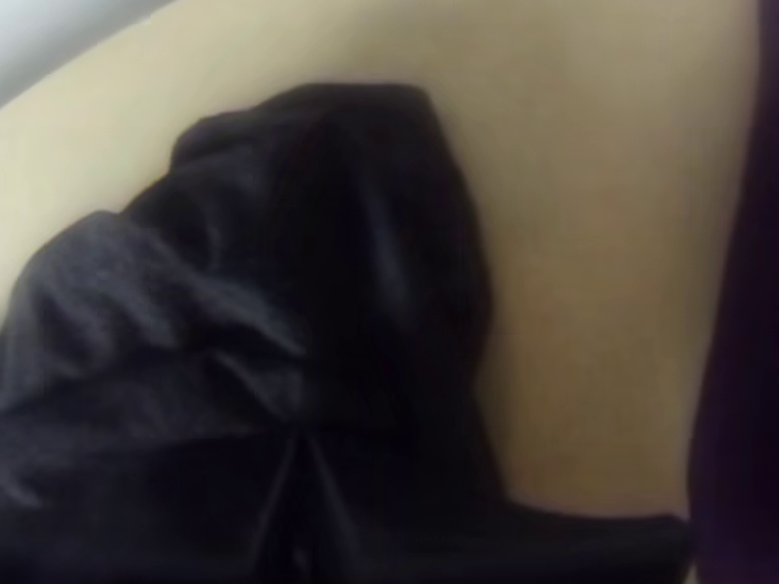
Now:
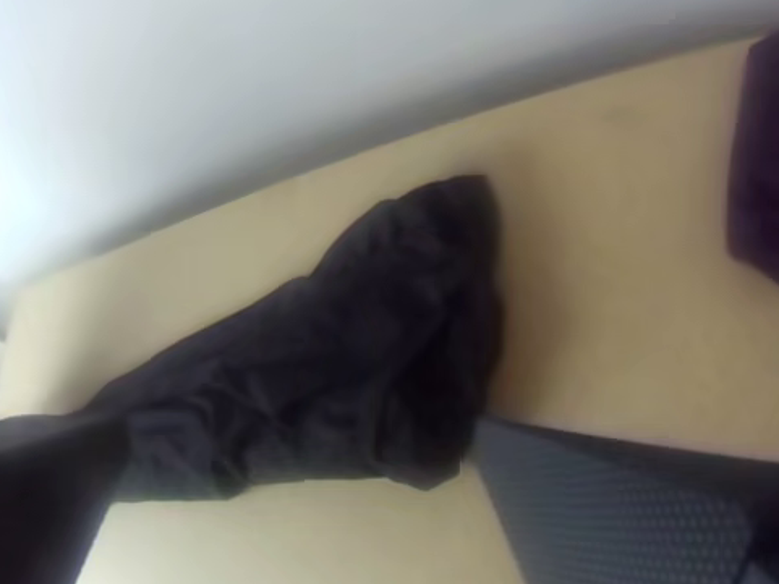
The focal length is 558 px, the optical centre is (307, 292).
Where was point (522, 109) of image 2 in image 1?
[172, 28]
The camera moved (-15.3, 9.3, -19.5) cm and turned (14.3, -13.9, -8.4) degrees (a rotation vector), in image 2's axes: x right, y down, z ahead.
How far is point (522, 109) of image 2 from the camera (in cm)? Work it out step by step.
In image 1: (172, 28)
Lens distortion: too large to triangulate
Depth by eye ≈ 38.1 cm
